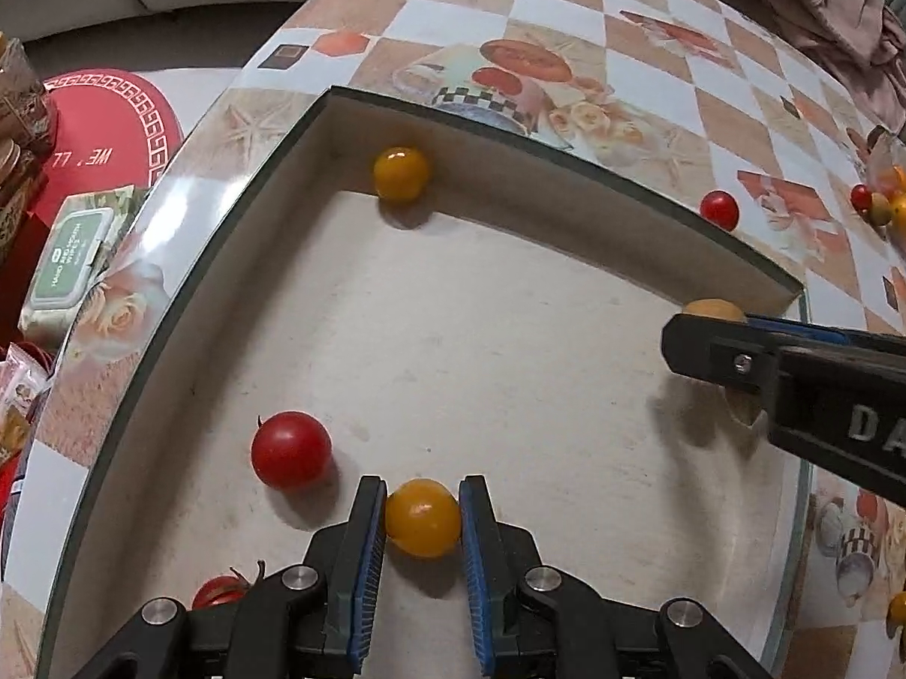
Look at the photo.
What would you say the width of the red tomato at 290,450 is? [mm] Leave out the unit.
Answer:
22
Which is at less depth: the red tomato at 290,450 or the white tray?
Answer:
red tomato
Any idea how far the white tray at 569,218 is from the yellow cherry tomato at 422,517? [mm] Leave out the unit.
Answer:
127
